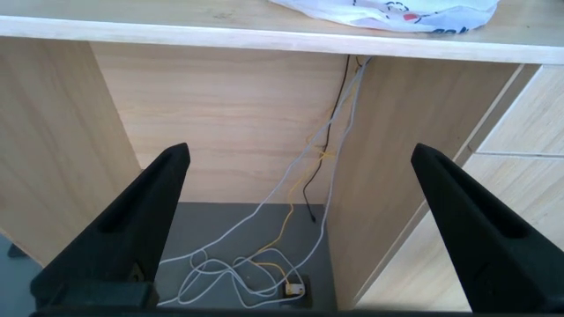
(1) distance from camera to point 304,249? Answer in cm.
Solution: Roughly 101.8 centimeters
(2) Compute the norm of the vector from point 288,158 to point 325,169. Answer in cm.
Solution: Roughly 13.1 centimeters
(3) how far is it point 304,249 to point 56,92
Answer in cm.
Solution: Roughly 81.9 centimeters
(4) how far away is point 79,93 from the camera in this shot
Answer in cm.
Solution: Roughly 64.0 centimeters
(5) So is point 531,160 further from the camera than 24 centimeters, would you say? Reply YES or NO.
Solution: YES
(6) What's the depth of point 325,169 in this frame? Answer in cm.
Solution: Roughly 97.9 centimeters
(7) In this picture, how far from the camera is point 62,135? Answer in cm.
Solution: Roughly 59.1 centimeters
